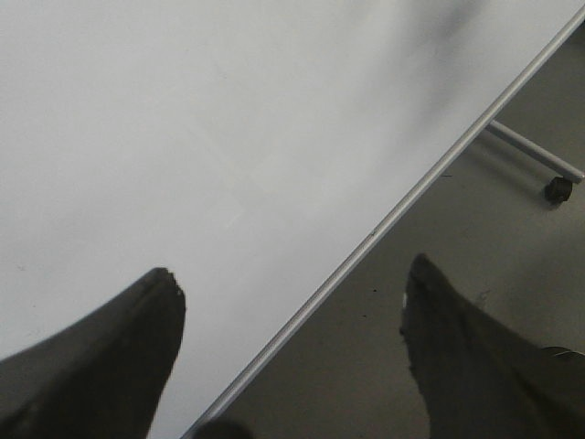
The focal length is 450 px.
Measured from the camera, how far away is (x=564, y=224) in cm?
115.1

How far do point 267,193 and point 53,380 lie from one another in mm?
326

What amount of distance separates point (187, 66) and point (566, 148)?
1.200 metres

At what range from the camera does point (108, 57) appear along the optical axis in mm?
293

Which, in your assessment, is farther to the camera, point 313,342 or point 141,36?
point 313,342

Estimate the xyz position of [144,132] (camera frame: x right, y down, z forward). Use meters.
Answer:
(-0.105, -0.047, 0.319)

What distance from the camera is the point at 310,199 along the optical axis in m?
0.422

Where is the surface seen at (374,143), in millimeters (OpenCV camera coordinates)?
(80, -56, 445)

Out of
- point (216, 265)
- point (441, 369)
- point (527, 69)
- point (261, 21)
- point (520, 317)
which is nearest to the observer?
point (441, 369)

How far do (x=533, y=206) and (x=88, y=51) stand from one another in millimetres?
1179

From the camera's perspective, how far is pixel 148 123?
31.8 centimetres

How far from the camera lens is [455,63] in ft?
1.557

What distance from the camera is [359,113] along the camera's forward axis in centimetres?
42.3

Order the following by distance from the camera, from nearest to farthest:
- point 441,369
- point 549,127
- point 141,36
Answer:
point 441,369
point 141,36
point 549,127

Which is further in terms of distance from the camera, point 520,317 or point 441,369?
point 520,317

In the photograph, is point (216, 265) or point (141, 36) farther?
point (216, 265)

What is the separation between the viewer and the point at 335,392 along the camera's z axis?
1.045 m

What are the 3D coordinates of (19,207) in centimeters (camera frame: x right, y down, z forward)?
(-17.3, 0.5, 28.6)

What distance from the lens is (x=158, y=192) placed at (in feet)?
1.106

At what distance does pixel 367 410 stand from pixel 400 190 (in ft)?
2.364

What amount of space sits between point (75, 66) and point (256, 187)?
0.536 feet

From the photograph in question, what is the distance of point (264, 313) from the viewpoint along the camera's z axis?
0.431 metres

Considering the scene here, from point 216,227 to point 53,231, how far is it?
120mm
